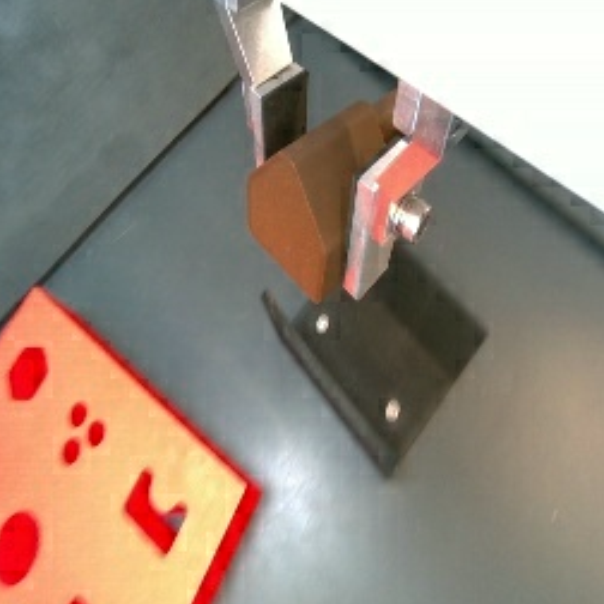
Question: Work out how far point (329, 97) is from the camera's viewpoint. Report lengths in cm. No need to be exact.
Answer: It's 40 cm away.

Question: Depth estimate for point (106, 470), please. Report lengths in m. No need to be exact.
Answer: Estimated at 0.26 m.

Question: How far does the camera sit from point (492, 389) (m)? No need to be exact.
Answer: Estimated at 0.29 m.

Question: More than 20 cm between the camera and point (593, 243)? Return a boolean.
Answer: True

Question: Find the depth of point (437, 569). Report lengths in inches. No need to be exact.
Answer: It's roughly 10 in from the lens.

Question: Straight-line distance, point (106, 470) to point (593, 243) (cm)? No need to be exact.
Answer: About 40 cm apart.

